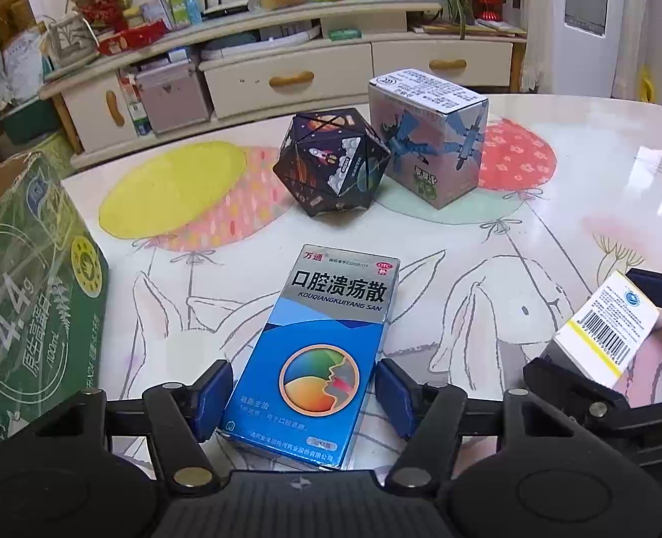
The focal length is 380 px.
Of the spot at column 414, row 36 and the spot at column 237, row 404, the one nearer the lens is the spot at column 237, row 404.
From where the picture was taken, the spot at column 334, row 54 is about 97.4 centimetres away.
Between the spot at column 282, row 358 and the spot at column 102, row 63, the lens is nearest to the spot at column 282, row 358.
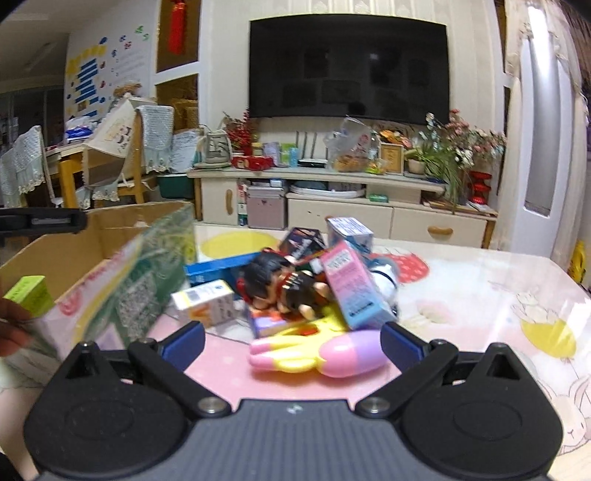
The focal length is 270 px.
Of the spot at column 268, row 237 and the spot at column 429, row 46, the one nearer the lens is the spot at column 268, row 237.
From where the picture was taken, the spot at column 365, row 339 is about 21.2 centimetres away.
Between the spot at column 275, row 238 and the spot at column 465, row 277, the lens is nearest to the spot at column 465, row 277.
